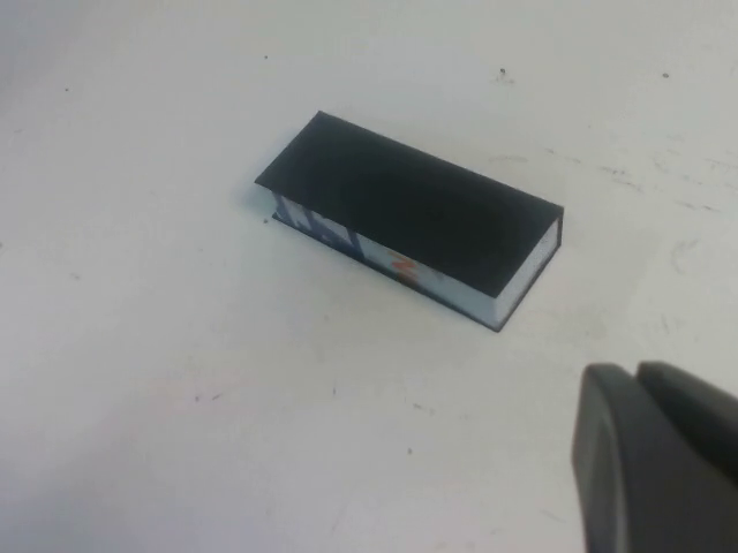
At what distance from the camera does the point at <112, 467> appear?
Roughly 39 centimeters.
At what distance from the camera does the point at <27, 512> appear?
Roughly 38 centimeters.
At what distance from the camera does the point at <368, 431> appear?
Roughly 37 centimeters.
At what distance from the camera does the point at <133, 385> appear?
Roughly 42 centimeters.
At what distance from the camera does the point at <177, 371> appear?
Roughly 42 centimeters.
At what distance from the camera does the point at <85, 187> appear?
Roughly 54 centimeters.
